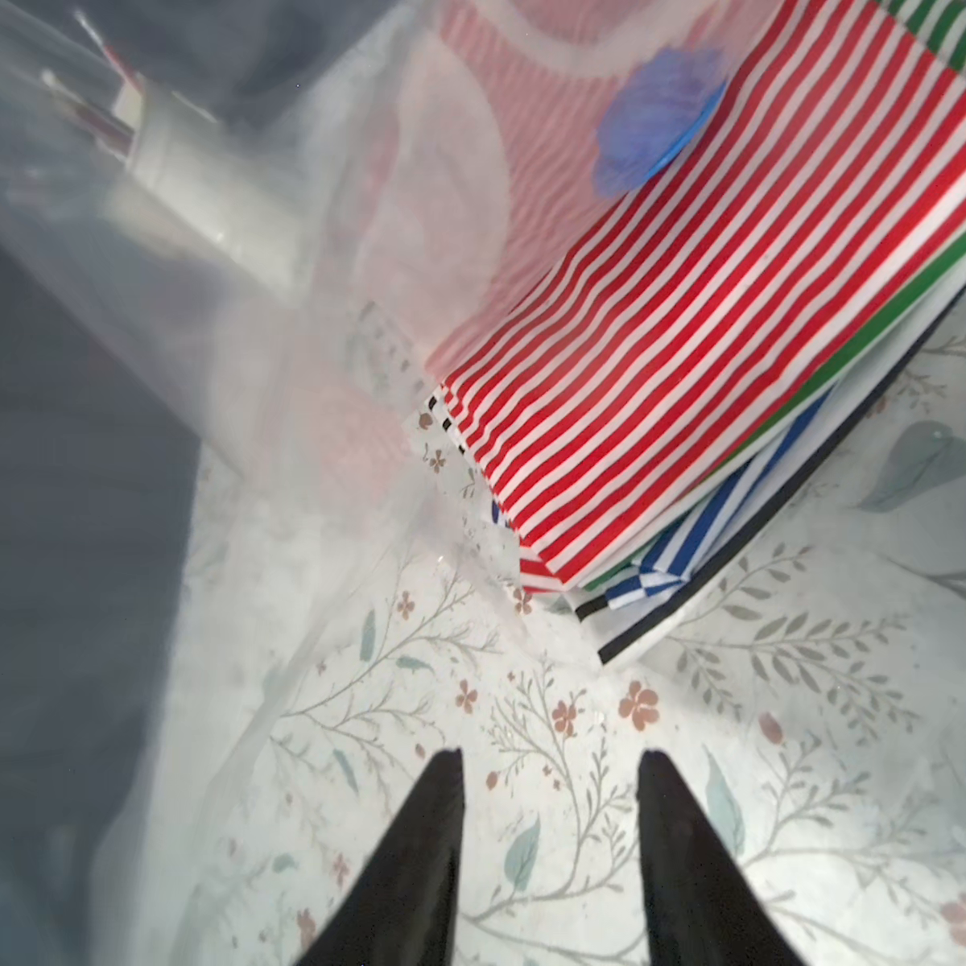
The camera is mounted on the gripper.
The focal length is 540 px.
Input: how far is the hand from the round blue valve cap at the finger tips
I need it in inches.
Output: approx. 8 inches
